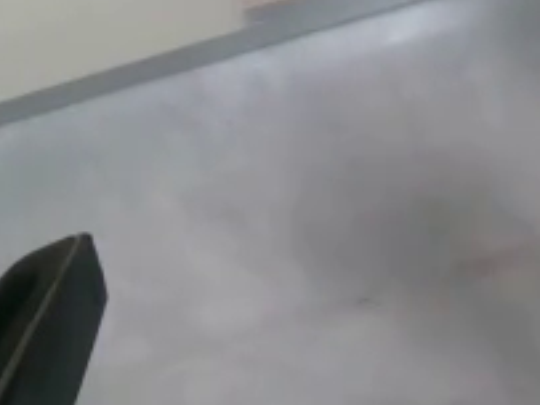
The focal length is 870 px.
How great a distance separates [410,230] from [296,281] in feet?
0.355

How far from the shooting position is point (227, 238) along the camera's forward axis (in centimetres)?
77.1

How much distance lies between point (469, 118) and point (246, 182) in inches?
8.16

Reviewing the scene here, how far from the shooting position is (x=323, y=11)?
806 millimetres

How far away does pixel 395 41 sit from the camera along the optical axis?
0.813 meters

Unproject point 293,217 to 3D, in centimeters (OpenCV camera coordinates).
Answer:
(2.4, 1.3, 77.0)

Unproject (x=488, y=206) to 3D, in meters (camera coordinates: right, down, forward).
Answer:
(0.192, 0.003, 0.751)

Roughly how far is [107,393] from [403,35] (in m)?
0.411

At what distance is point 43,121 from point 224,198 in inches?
7.06

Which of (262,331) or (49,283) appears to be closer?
(49,283)

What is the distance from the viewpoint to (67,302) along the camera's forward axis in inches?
4.67

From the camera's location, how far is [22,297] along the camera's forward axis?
0.112 meters

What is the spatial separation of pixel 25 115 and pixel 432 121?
14.27 inches

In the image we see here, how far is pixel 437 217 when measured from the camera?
0.754 metres

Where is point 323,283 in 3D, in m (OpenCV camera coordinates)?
(0.048, 0.069, 0.744)

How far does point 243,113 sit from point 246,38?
6.7 centimetres

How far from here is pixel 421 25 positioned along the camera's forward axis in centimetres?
81.5

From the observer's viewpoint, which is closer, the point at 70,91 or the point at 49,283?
the point at 49,283

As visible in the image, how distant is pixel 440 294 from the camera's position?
0.729 meters

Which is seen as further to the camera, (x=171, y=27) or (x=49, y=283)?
(x=171, y=27)

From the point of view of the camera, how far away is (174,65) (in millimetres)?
829
